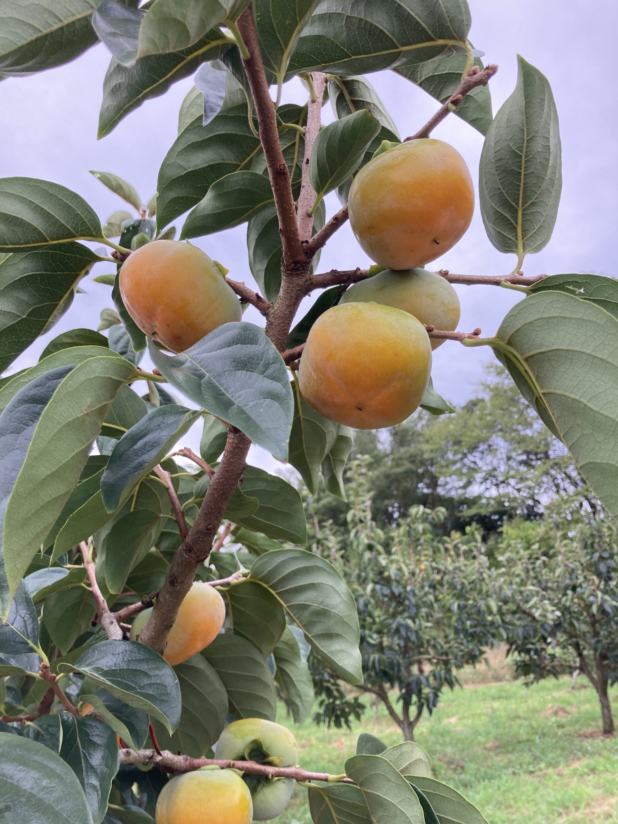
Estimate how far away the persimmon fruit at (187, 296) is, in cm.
54.3
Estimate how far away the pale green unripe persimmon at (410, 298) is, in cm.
56.4
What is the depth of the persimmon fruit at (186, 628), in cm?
73.8
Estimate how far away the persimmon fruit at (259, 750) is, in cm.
76.8
